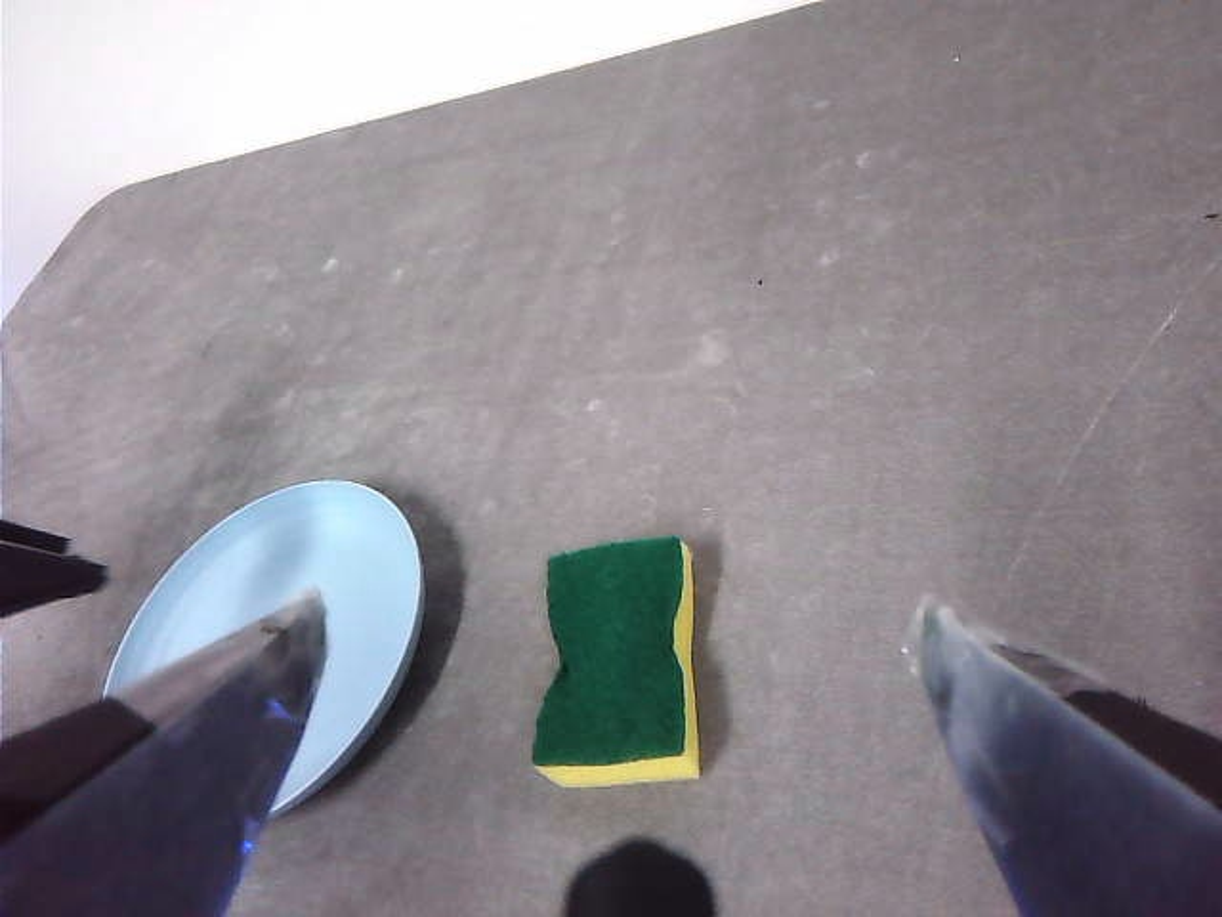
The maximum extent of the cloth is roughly 10.4 cm.
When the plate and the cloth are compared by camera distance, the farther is the plate.
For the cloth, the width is 6.0 cm.
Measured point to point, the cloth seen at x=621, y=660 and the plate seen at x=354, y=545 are 20.7 cm apart.
